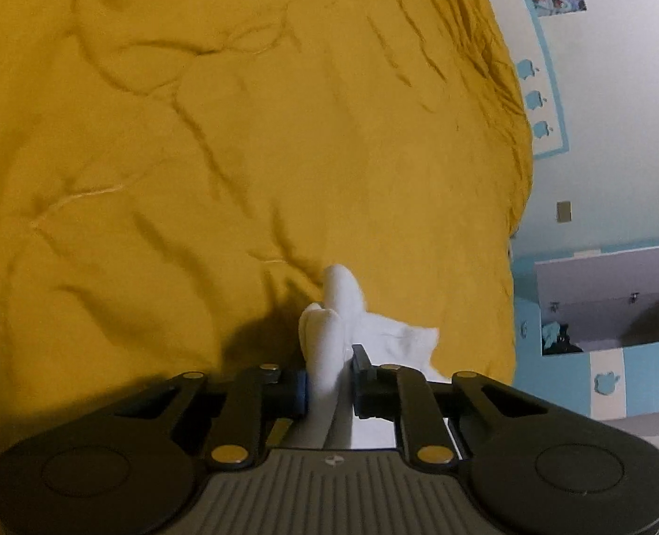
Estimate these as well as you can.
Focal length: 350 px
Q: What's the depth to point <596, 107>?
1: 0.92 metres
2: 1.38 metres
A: 2
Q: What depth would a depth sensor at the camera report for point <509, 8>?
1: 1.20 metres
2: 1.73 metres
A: 1
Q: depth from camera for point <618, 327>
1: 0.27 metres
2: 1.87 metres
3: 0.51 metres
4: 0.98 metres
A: 2
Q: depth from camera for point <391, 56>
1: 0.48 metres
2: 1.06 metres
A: 1
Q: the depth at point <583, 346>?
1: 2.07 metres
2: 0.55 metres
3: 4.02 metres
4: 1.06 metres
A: 1
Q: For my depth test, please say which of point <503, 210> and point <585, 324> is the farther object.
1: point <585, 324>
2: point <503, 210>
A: 1
